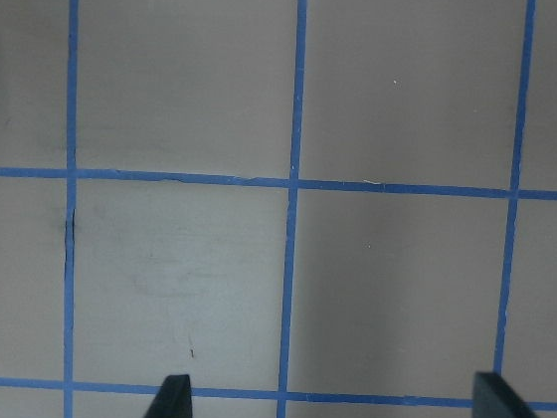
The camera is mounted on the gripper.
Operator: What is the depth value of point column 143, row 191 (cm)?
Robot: About 50.7 cm
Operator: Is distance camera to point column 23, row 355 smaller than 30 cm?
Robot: No
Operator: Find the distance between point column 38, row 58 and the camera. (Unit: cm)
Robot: About 50.1 cm
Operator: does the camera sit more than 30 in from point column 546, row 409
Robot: No
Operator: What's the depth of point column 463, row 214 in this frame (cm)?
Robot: About 49.8 cm
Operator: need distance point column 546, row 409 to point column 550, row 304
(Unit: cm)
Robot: About 12.3 cm
